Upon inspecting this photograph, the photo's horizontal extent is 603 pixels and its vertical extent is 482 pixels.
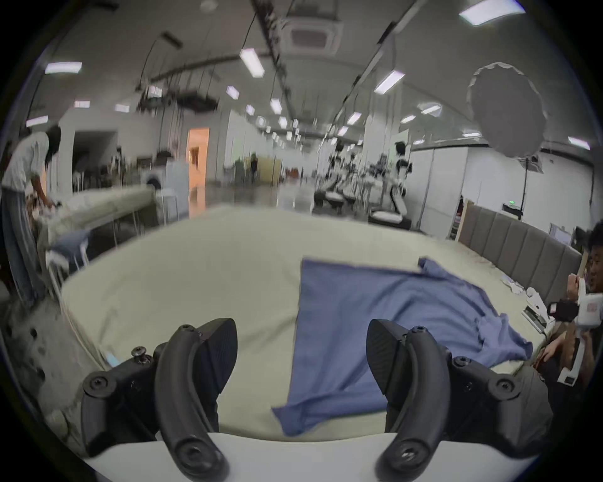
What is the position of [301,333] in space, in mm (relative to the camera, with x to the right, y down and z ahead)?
(0, 165, 294)

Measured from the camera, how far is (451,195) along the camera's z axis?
7.557ft

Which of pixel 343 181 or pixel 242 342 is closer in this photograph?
pixel 242 342

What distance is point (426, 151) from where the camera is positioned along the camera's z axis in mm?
2978

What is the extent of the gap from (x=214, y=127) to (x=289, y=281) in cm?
799.3

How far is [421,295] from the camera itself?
0.420 m

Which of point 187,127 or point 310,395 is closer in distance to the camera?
point 310,395

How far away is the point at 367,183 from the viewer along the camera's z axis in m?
3.954

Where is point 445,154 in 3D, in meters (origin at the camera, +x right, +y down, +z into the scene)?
(2.708, -1.642, 2.362)

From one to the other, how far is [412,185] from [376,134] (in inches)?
117.48

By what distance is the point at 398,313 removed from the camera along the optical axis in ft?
1.157

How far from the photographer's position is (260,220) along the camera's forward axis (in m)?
0.928

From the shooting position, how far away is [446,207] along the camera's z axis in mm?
2451

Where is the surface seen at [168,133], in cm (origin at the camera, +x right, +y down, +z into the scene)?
(-533.6, -433.2, 495.0)

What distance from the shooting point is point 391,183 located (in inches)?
100.47

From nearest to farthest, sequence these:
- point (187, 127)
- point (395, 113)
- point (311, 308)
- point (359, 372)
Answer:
point (359, 372)
point (311, 308)
point (395, 113)
point (187, 127)

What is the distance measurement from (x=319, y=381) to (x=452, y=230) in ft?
11.073

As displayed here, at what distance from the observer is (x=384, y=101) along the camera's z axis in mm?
4683

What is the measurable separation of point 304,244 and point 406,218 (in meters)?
2.593

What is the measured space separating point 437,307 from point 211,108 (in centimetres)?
841.8

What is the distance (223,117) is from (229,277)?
308.07 inches

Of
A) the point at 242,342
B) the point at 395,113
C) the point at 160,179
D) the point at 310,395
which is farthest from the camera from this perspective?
the point at 395,113

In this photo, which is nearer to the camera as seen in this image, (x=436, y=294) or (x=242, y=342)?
(x=242, y=342)
